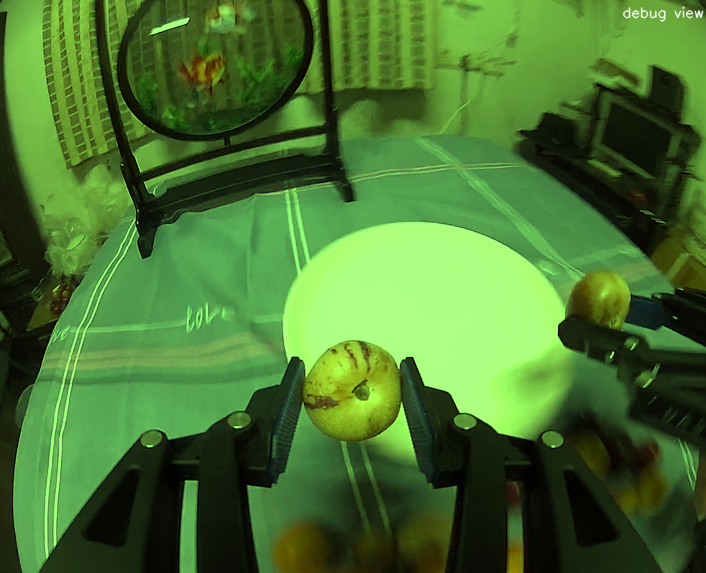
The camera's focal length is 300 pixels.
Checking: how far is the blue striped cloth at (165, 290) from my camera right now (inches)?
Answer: 12.3
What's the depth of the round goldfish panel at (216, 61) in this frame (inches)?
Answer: 12.6
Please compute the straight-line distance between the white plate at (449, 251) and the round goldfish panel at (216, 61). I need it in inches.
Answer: 16.8
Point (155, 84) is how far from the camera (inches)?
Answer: 11.8
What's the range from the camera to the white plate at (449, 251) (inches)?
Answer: 12.8
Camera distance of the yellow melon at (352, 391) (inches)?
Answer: 4.1
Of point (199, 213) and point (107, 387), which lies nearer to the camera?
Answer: point (107, 387)
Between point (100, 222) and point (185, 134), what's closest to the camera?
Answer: point (185, 134)
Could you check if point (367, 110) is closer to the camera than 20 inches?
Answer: No
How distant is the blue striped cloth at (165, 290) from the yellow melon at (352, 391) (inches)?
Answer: 12.2
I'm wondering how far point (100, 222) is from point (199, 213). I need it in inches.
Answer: 40.2
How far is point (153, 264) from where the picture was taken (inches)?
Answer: 14.0
